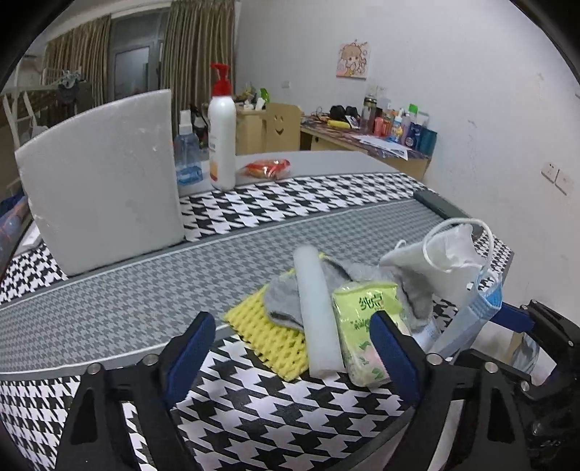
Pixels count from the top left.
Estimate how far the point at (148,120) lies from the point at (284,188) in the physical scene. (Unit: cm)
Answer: 24.5 cm
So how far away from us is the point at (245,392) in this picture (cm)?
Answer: 12.1 cm
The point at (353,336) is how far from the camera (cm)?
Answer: 13.3 cm
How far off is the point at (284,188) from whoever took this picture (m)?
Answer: 0.351 m
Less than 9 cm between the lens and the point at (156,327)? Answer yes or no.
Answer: no
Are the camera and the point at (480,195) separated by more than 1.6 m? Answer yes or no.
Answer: no
